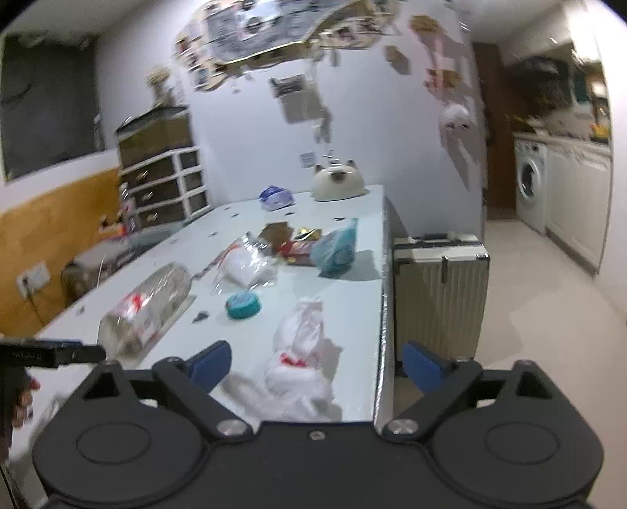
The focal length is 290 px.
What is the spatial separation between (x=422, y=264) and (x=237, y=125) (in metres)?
0.908

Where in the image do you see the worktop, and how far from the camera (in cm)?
[353, 286], 41.7 cm

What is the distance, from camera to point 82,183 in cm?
101.1

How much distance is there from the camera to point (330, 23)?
80.0cm

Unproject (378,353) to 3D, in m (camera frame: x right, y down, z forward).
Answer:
(0.060, 0.083, 0.286)

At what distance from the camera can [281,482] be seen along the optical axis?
0.134 feet

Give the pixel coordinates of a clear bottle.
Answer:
[145, 305]

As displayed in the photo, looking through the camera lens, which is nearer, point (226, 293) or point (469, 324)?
point (226, 293)

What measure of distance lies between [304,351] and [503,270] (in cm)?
200.1

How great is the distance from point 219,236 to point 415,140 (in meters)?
0.765

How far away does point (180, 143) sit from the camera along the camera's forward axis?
102.4 centimetres

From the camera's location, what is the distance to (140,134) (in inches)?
37.05

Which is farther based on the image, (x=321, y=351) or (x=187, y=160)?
(x=187, y=160)

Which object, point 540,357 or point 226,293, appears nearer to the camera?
point 226,293

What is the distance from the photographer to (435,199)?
3.428ft

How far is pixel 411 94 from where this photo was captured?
0.885m

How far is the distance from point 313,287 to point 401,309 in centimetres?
68.5

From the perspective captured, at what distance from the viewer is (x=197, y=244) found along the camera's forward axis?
0.765 meters

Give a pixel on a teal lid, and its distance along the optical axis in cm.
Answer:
(243, 305), 38.5 cm

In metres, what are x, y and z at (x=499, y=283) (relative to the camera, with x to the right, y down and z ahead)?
(1.161, 0.073, 1.642)
